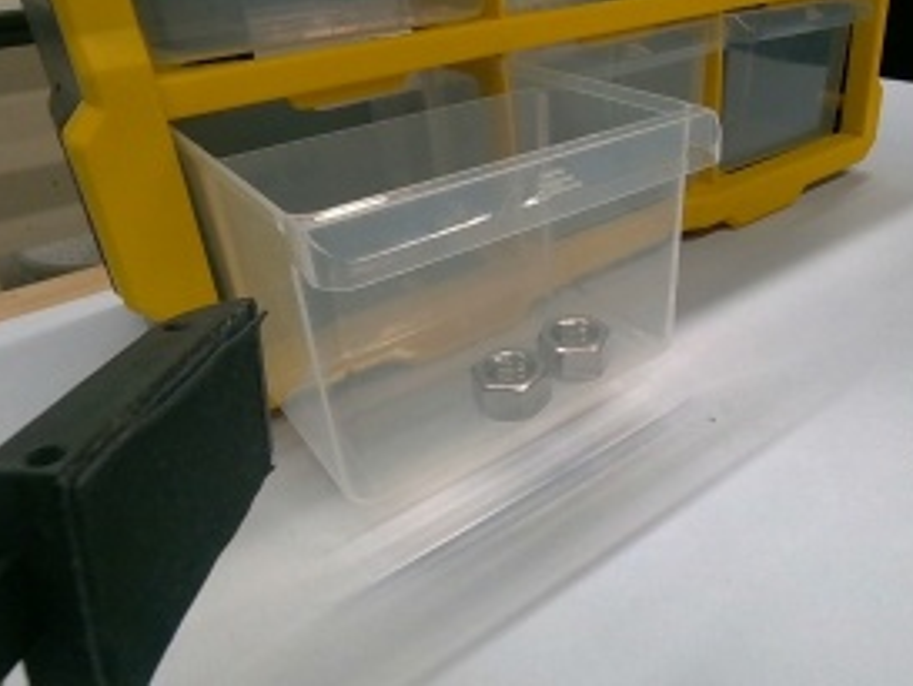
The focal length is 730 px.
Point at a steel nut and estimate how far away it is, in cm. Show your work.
Location: (513, 383)
Opposite edges: (475, 396), (542, 374)
Apparent size = √((542 − 475)² + (396 − 374)²) = 71 px
Actual size ≈ 2.1 cm
Distance from the camera = focal length × actual size / apparent size = 730 × 2.1 / 71 = 21.6 cm
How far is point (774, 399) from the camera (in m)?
0.248
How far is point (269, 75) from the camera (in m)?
0.216
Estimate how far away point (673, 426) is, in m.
0.240
